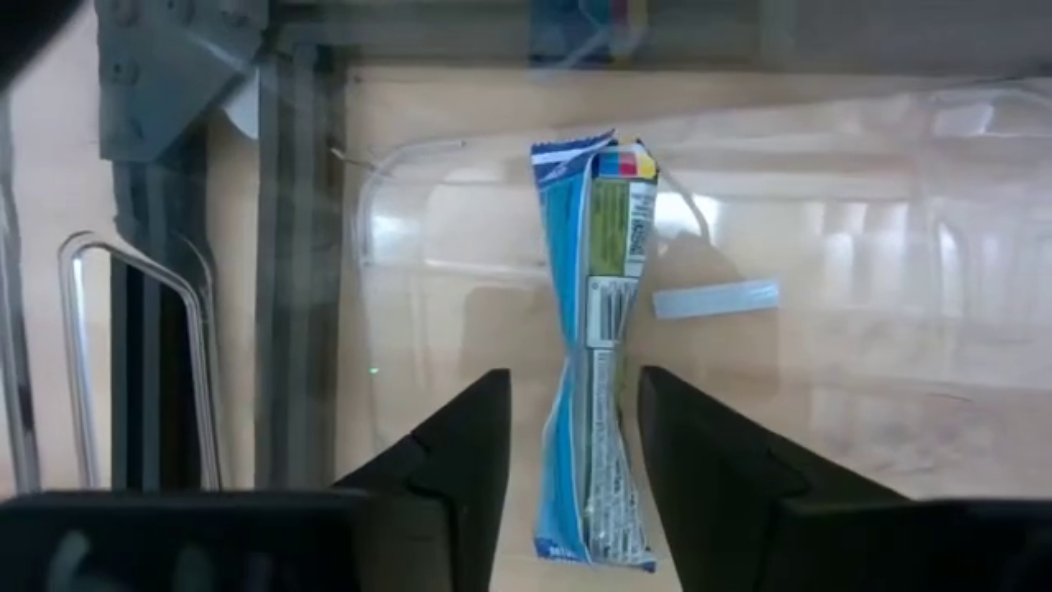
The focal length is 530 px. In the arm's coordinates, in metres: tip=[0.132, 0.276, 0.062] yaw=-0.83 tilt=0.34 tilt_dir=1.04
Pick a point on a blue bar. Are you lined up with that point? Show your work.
Blue bar: pixel (594, 356)
Spot straight below the gripper: (581, 369)
Offset right in the picture ≈ 0.003 m
Offset up in the picture ≈ 0.004 m
Picture right, in the arm's axes = (cos(yaw), sin(yaw)) = (cos(-0.83), sin(-0.83)) = (0.675, -0.738)
Picture up, in the arm's axes = (-sin(yaw), cos(yaw)) = (0.738, 0.675)
Move = offset right × picture right + offset up × picture up = 0.003 × (0.675, -0.738) + 0.004 × (0.738, 0.675) = (0.005, 0.000) m
Goal = tip + move = (0.132, 0.276) + (0.005, 0.000) = (0.137, 0.276) m
Length of the move = √(0.005² + 0.000²) = 0.005 m
Lined up (within 0.02 m)? 0.005 < 0.02, so yes
